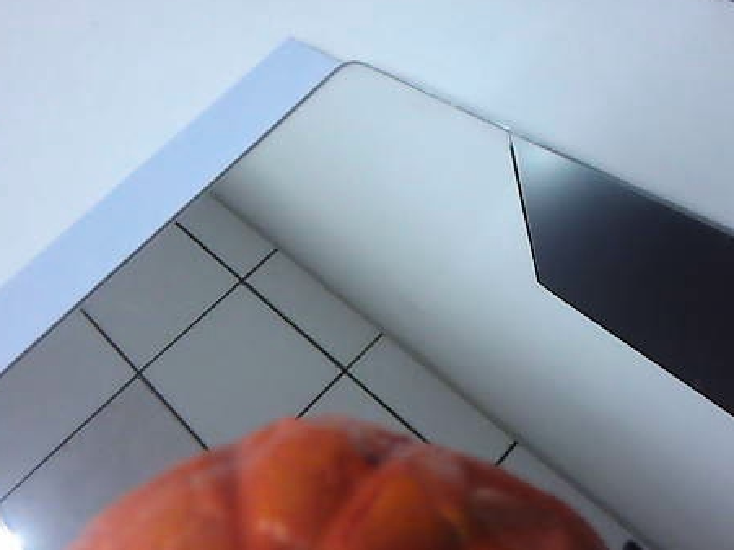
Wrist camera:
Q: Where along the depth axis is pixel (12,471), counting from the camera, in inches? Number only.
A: 6.5
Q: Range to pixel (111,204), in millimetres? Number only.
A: 206
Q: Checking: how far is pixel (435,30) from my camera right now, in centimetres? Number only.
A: 21.1
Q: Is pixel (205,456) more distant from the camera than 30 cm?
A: No.
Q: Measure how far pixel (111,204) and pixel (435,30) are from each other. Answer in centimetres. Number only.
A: 10.2
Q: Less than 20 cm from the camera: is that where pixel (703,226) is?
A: Yes.
